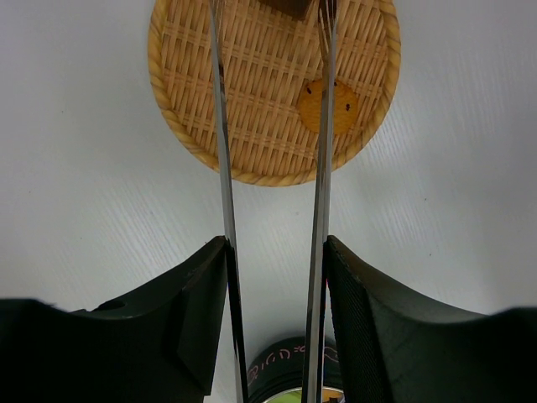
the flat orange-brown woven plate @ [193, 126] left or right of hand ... Left
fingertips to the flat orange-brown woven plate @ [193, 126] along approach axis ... 4.6 inches
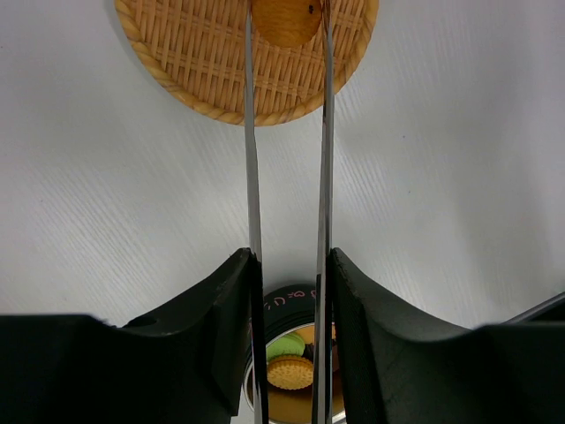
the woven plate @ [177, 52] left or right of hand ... Left
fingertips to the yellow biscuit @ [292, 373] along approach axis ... 0.5 inches
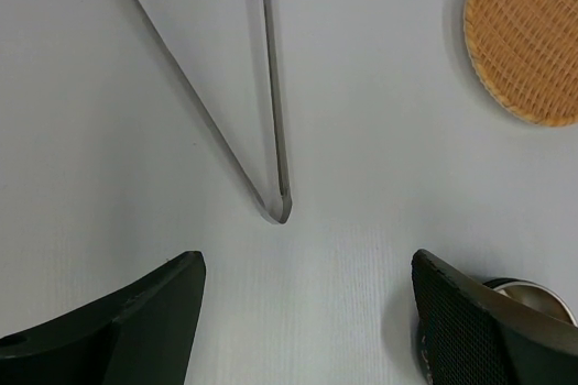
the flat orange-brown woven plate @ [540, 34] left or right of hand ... Right
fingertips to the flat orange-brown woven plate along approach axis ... 12.8 inches
